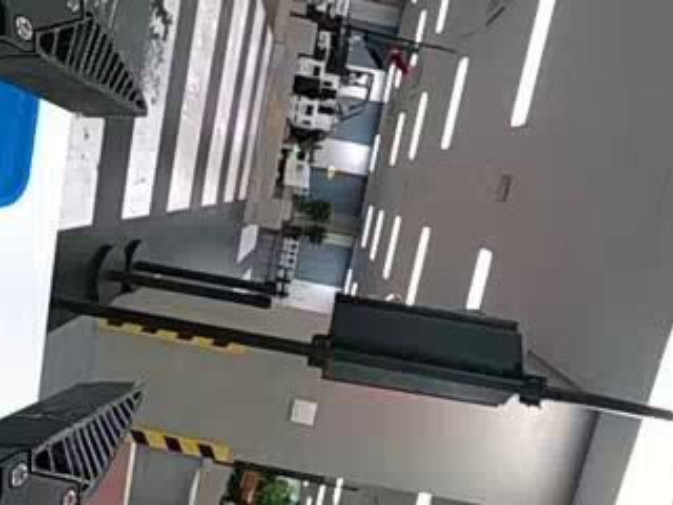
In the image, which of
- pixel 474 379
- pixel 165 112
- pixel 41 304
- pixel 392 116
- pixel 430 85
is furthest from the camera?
pixel 392 116

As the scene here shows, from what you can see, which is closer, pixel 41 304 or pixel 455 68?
pixel 41 304

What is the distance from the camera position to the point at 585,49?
325.3cm

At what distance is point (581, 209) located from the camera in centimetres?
296.1

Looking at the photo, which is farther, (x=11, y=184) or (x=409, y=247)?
(x=409, y=247)

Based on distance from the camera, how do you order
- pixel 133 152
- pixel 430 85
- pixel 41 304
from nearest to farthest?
1. pixel 41 304
2. pixel 133 152
3. pixel 430 85

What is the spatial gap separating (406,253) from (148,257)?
5.153 m

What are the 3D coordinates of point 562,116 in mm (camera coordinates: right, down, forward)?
(1644, -994, 3398)

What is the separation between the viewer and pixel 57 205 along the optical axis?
463mm

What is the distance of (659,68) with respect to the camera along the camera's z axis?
98.55 inches

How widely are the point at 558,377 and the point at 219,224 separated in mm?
3317

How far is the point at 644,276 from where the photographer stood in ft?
7.651

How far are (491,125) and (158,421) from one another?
13.800 feet

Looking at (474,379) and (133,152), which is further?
(133,152)

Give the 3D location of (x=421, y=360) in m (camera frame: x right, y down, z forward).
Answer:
(0.299, 0.384, 1.636)

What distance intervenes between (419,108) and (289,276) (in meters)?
5.183

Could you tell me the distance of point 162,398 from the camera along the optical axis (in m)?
2.255

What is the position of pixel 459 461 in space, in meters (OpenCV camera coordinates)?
(0.624, 1.069, 2.359)

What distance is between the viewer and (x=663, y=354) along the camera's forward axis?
2111 millimetres

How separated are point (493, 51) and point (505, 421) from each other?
4250 millimetres

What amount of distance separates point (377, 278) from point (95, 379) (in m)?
7.333

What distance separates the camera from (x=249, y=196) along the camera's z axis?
6172mm

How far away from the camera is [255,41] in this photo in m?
4.685
